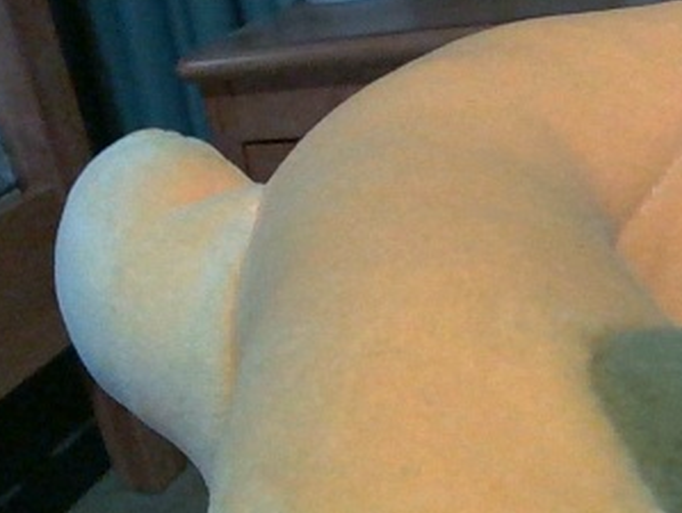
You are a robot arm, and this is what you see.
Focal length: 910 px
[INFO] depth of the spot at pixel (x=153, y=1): 48.3in
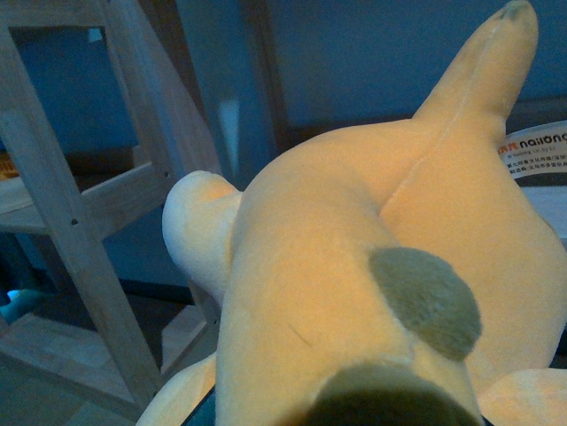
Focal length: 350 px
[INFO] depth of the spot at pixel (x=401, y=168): 4.9in
